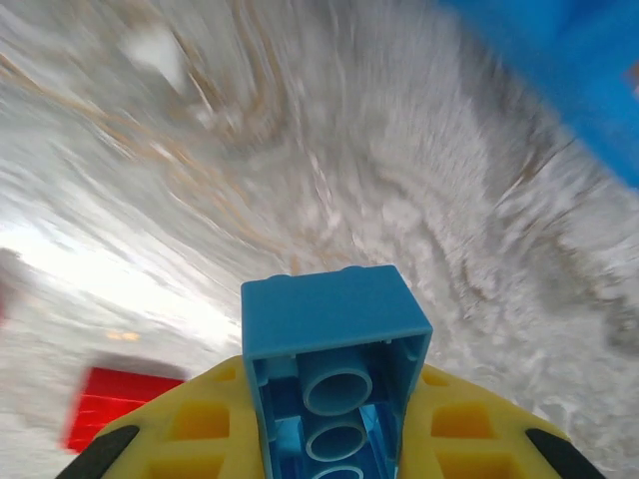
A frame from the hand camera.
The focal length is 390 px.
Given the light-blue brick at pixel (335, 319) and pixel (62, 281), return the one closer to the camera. the light-blue brick at pixel (335, 319)
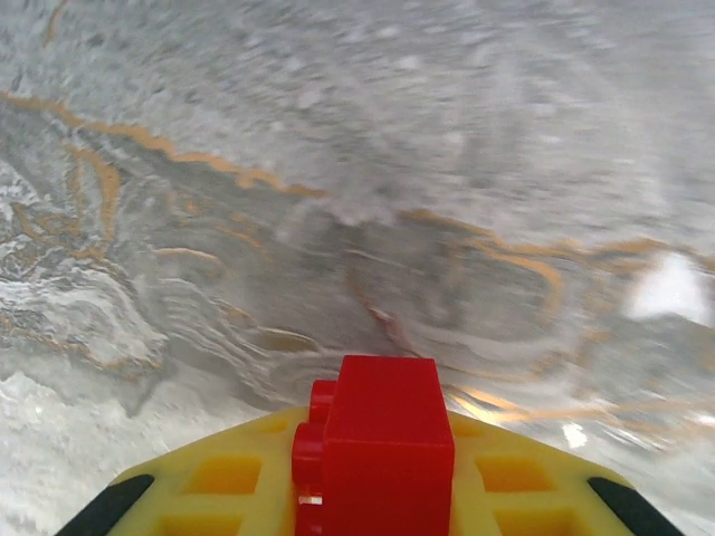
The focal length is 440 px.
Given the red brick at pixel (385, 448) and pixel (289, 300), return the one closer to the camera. the red brick at pixel (385, 448)
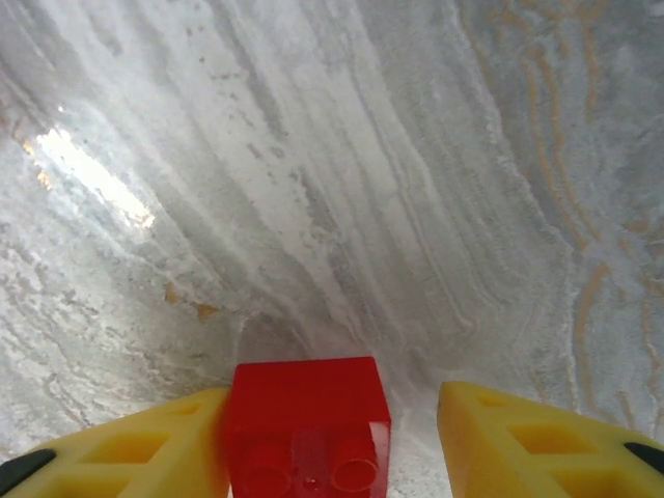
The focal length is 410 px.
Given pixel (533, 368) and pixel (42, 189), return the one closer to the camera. pixel (42, 189)
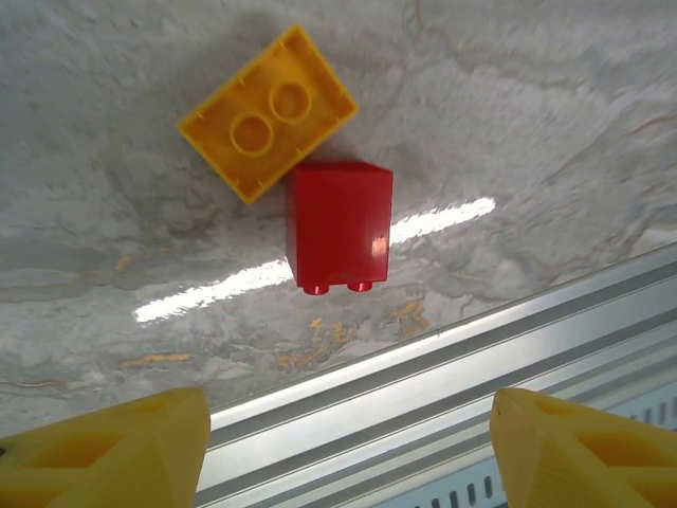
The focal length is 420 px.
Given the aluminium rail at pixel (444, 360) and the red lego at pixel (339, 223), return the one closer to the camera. the red lego
